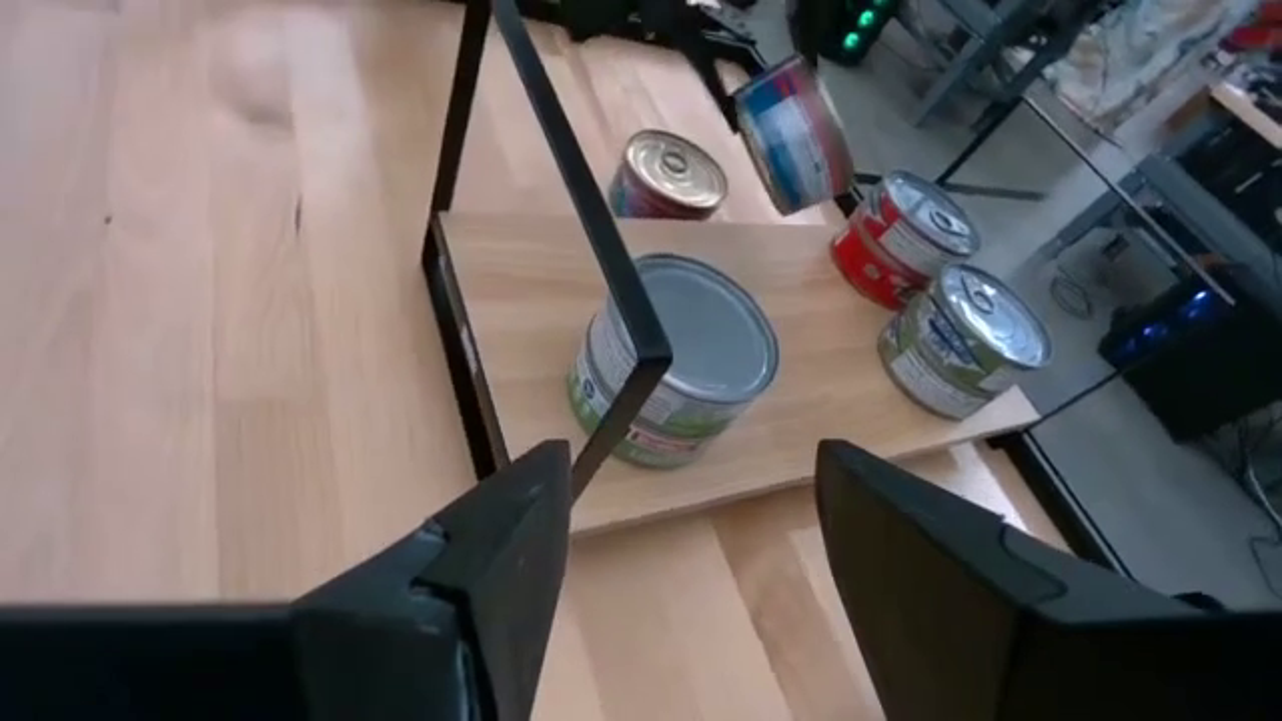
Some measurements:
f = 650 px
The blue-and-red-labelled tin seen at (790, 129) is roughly 4.9 cm across.
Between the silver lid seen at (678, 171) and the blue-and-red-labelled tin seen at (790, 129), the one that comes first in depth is the blue-and-red-labelled tin.
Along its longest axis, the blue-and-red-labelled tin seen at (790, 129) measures 7.6 cm.
